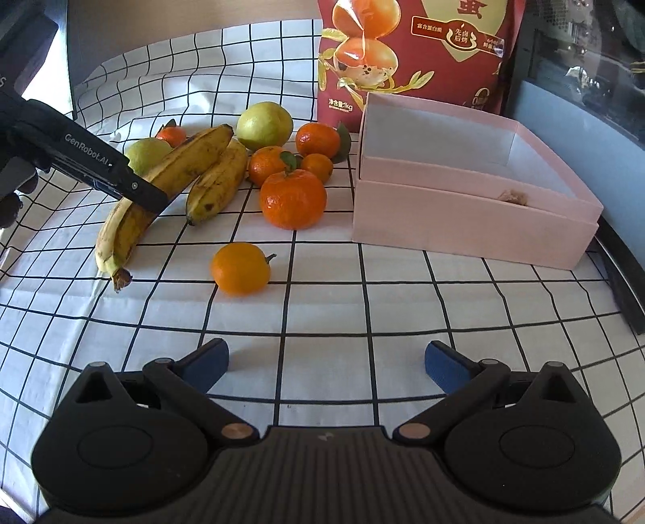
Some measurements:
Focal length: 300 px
whether the lone orange at (241,267) is farther from the viewer than the red bag at (423,53)
Return a boolean.
false

Is it more than 7 centimeters from the camera to the pink box at (476,210)? Return a boolean.
true

Camera-to-bare checked cloth at (363,315) range?
17 centimeters

Which is closest to the camera between the spot at pixel (240,405) and the spot at pixel (314,345)?
the spot at pixel (240,405)

If I'm looking through this camera, how far away is the spot at pixel (70,311)?
16 centimeters

Can you see whether the spot at pixel (248,53) or the spot at pixel (309,351) is farther from the camera?
the spot at pixel (248,53)

How far is the lone orange at (241,267) from the bare checked cloth at (363,315)?
7 centimeters

Who is nearer to the camera, the spot at pixel (487,42) or the spot at pixel (252,18)?
the spot at pixel (487,42)

